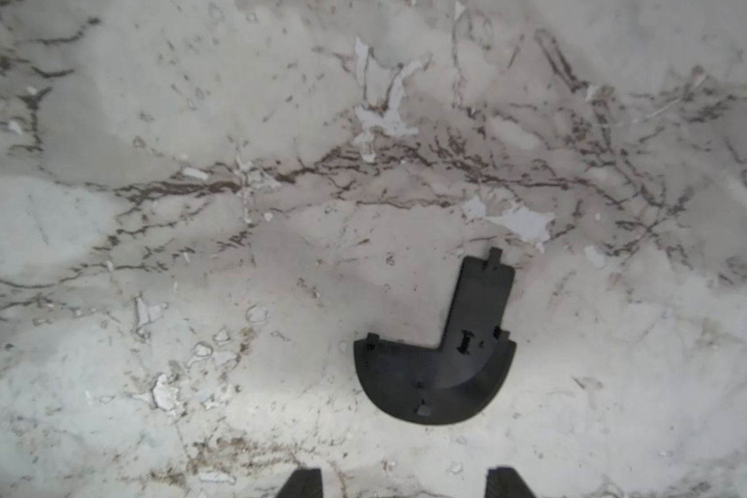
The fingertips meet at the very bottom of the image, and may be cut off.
### The black battery cover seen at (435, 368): how far above or below the gripper axis, as the wrist camera sees it in cm?
0.5 centimeters up.

### Estimate the left/right move needed to align the gripper with the black battery cover. [cm]
1.3 centimeters right.

